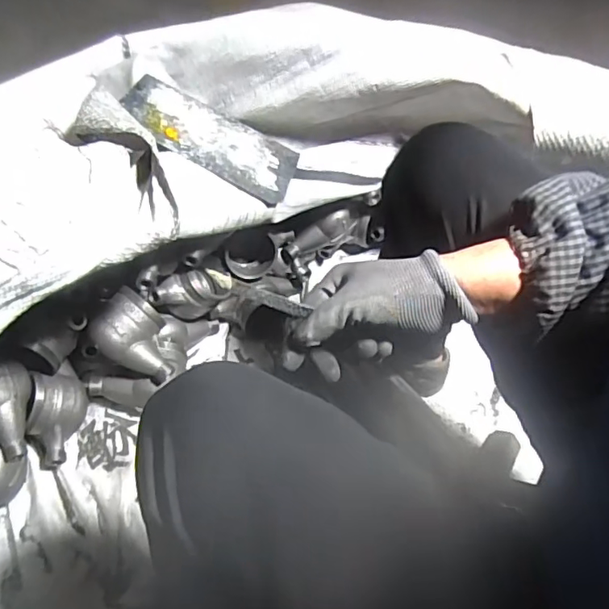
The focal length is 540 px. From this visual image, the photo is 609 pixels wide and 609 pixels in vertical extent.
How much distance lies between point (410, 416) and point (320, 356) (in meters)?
0.39

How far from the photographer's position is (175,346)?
28.08 inches

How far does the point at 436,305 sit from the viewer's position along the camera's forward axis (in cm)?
38.9

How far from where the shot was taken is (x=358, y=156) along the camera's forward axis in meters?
0.71

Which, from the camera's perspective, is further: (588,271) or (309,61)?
(309,61)

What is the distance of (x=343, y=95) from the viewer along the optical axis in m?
0.64

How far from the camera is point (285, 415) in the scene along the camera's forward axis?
0.34 m

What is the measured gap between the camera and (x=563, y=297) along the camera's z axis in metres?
0.37

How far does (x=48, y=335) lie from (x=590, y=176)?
22.53 inches

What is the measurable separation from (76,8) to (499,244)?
1.26m

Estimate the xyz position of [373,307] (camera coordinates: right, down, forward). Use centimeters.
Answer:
(4.7, 0.1, 38.4)

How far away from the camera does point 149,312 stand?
661mm

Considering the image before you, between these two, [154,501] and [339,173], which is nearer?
[154,501]

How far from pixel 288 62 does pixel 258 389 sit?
455mm

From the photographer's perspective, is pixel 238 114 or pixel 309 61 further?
pixel 238 114

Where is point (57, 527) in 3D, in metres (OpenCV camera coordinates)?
(-0.295, 0.266, 0.641)

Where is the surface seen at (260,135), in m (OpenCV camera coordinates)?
(-0.058, -0.223, 0.697)

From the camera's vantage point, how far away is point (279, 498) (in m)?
0.33

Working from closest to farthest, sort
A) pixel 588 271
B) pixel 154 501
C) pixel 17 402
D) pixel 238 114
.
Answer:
pixel 154 501
pixel 588 271
pixel 17 402
pixel 238 114

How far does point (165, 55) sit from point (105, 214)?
0.23 m

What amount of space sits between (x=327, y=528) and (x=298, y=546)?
20 mm

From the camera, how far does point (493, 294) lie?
0.39m

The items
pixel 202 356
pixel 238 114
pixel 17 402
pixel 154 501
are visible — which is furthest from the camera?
pixel 202 356
